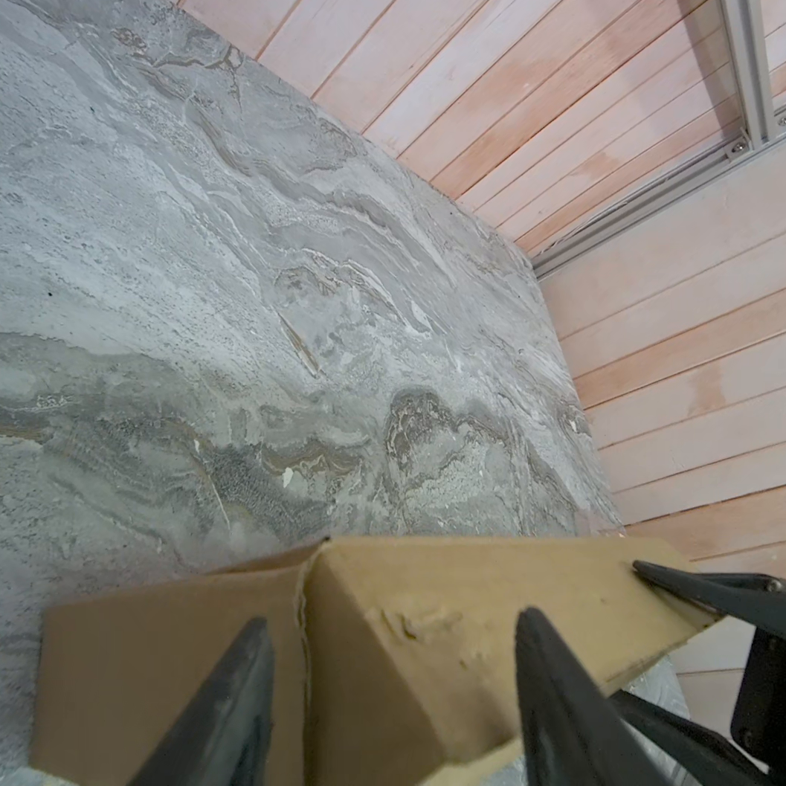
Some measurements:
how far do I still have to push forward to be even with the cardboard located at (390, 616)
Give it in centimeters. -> Around 0.8 cm forward.
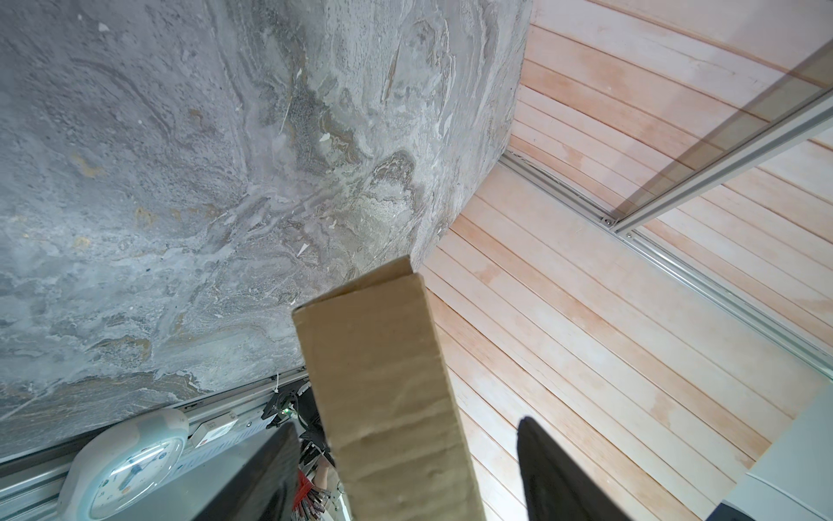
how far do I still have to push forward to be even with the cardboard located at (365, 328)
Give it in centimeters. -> Around 2.9 cm forward.
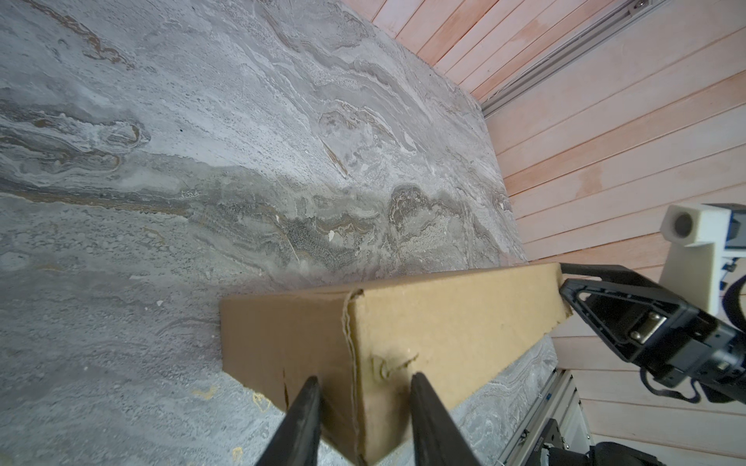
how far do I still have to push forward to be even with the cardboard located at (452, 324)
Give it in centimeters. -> Around 3.6 cm forward.
